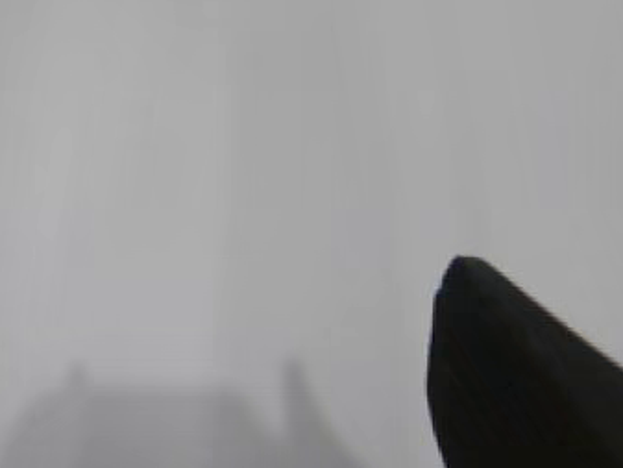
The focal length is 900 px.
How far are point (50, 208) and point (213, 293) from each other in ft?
0.203

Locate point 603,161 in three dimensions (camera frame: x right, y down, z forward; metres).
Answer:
(0.098, -0.025, 0.319)

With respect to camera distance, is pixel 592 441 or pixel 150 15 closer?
pixel 592 441

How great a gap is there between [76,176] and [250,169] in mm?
59

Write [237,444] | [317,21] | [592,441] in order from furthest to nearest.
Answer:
1. [317,21]
2. [237,444]
3. [592,441]

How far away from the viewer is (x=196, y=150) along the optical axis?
30.7 cm

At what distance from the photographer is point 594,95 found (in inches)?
13.08

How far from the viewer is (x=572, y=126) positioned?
0.325m

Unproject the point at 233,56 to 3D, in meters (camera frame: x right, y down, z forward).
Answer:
(-0.028, -0.065, 0.329)

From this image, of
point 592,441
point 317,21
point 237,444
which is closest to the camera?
point 592,441

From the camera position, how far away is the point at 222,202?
298 millimetres

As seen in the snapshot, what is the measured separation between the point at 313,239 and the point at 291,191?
19mm

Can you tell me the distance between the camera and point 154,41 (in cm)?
32.9

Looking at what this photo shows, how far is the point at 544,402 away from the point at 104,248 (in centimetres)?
21.3

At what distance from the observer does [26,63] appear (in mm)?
319

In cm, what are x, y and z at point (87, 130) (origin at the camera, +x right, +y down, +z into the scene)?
(-7.8, -3.6, 30.8)

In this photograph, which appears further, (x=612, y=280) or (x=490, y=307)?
(x=612, y=280)

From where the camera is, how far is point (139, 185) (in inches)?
11.76

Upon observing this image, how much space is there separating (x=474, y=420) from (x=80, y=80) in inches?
9.56

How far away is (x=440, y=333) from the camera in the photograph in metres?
0.120

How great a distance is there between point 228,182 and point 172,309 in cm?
4.9

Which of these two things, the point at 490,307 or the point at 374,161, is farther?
the point at 374,161

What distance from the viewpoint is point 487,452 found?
10.8 centimetres
